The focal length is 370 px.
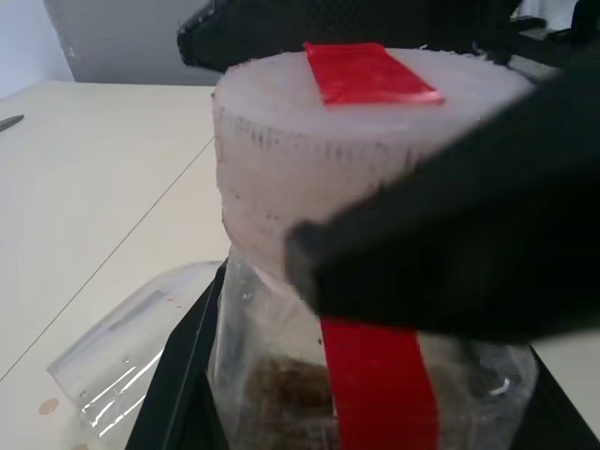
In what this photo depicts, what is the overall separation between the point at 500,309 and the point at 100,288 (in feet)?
0.880

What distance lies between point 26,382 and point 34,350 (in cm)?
2.3

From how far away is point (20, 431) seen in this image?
18.8 cm

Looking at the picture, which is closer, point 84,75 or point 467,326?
point 467,326

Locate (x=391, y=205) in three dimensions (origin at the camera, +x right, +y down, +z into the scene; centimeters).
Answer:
(1.6, -0.4, 6.3)

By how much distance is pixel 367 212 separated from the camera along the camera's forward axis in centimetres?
6.5

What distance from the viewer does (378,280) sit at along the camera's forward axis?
0.067m

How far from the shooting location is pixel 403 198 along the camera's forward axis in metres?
0.063

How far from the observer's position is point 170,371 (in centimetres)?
6.5

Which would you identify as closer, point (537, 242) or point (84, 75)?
point (537, 242)

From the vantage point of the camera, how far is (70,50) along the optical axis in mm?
725

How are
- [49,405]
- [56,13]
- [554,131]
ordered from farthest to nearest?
[56,13] > [49,405] > [554,131]

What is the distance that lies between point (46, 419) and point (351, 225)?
0.215m

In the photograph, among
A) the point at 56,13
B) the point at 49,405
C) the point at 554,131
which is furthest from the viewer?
the point at 56,13

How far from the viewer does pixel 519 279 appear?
0.208 ft

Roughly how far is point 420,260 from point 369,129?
0.081 ft

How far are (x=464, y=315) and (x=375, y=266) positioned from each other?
0.067 ft

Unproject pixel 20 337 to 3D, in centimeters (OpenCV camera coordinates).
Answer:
(-17.9, 6.9, 23.5)

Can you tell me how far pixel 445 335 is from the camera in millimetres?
73

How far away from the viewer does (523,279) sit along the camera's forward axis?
63mm

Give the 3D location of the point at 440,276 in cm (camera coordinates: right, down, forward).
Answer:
(2.6, 0.8, 6.6)
